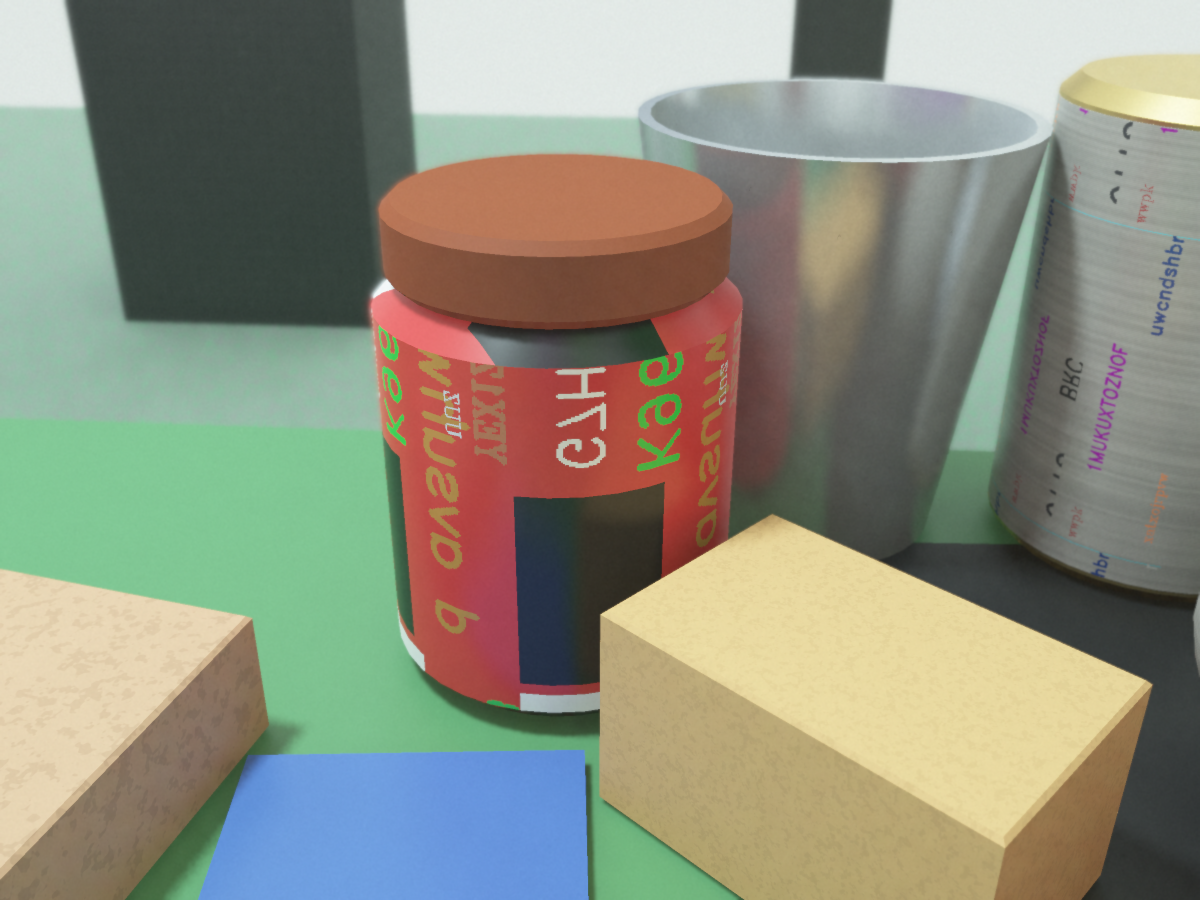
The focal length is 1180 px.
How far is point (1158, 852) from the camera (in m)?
0.20
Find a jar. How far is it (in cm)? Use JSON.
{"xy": [550, 408], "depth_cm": 19.5}
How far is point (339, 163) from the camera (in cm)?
236.3
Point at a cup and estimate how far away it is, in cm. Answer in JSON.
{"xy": [854, 282], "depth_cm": 23.8}
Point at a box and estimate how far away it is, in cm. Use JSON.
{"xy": [858, 731], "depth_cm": 16.7}
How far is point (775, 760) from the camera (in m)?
0.17
